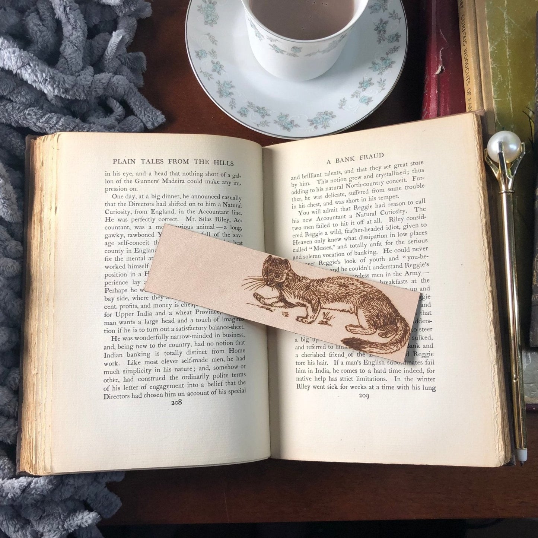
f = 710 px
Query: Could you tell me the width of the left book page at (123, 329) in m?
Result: 0.129 metres
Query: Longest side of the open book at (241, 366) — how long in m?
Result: 0.257 metres
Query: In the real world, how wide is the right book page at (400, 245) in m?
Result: 0.125 metres
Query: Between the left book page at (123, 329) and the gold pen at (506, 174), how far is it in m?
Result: 0.226 metres
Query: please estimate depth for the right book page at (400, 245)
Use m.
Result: 0.391 metres
